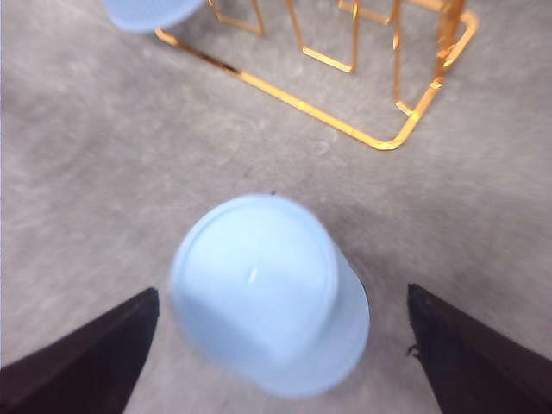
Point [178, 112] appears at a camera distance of 29.4 cm.
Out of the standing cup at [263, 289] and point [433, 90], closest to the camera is the standing cup at [263, 289].
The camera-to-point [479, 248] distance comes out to 22.3 cm.
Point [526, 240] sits 22.0 cm from the camera.
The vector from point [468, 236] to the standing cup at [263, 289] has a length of 15.3 cm.
